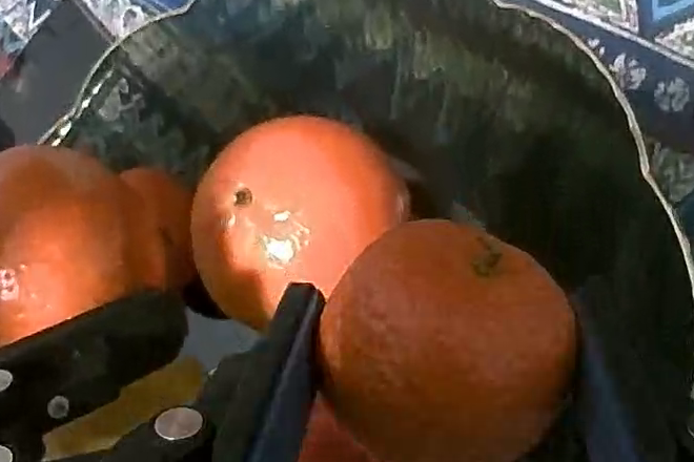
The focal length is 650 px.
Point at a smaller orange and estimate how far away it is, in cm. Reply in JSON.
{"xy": [448, 341], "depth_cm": 9.5}
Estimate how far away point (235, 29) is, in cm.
24.3
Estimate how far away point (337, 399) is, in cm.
10.1
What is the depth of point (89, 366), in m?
0.11
